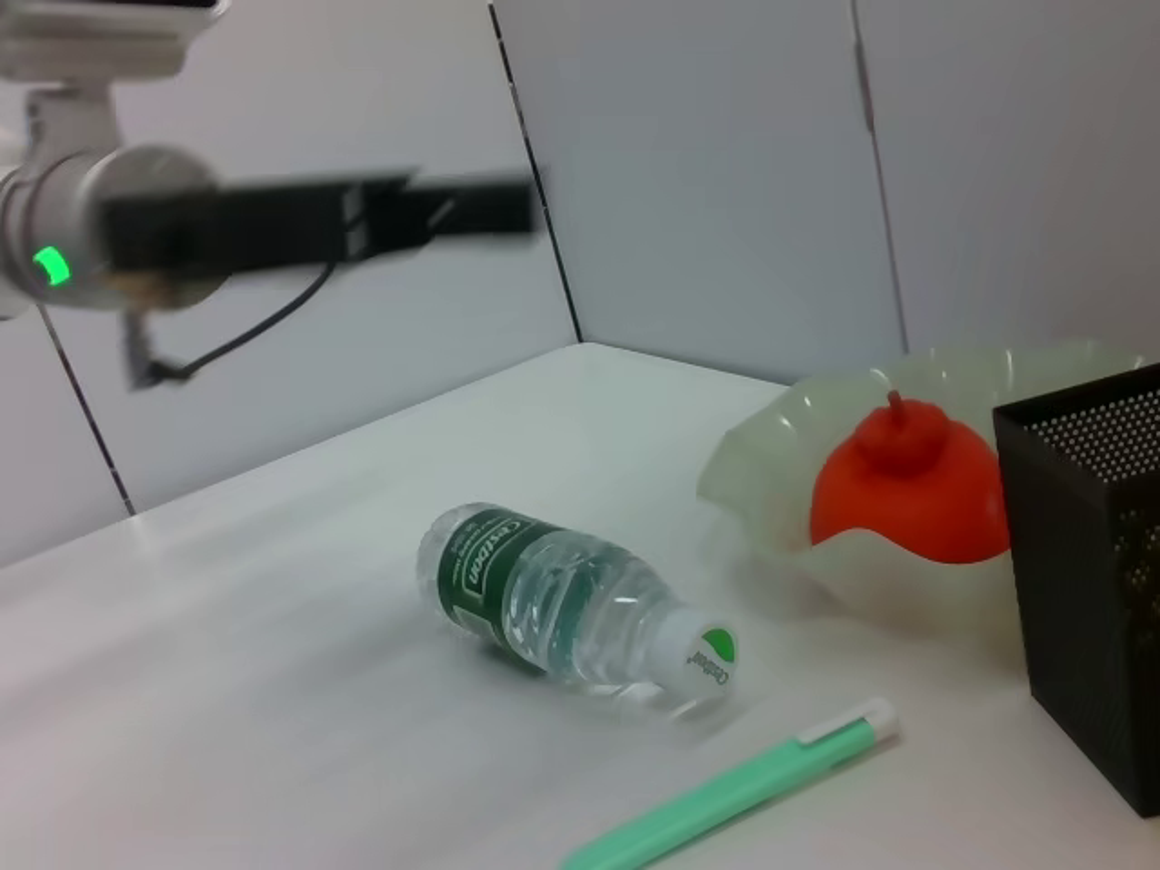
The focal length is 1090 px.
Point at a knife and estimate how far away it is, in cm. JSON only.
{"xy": [725, 796], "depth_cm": 36.9}
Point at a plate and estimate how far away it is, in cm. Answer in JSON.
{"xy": [780, 472], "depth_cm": 53.5}
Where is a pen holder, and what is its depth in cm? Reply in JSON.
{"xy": [1106, 562], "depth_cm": 30.3}
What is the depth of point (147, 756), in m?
0.503
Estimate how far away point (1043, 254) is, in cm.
54.6
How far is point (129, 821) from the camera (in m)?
0.458
